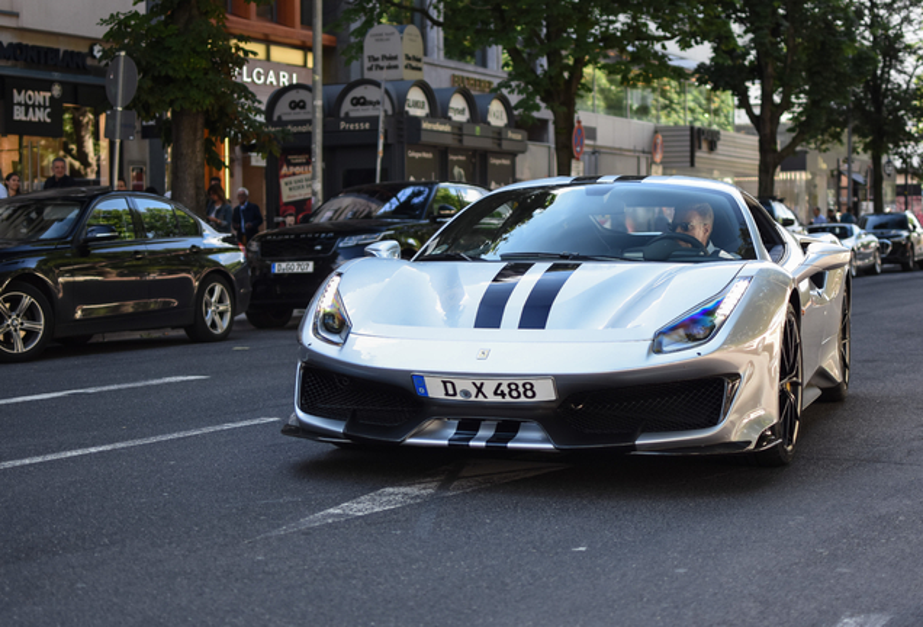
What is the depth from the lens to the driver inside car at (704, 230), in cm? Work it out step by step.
Edge pixels: (672, 220), (744, 243)
Actual size parallel to the image plane ≈ 35.3 cm
Size in the image = √((744 - 672)² + (243 - 220)²) = 76 px
Focal length ≈ 1310 px
Depth = focal length × actual size / size in the image = 1310 × 35.3 / 76 = 608.5 cm
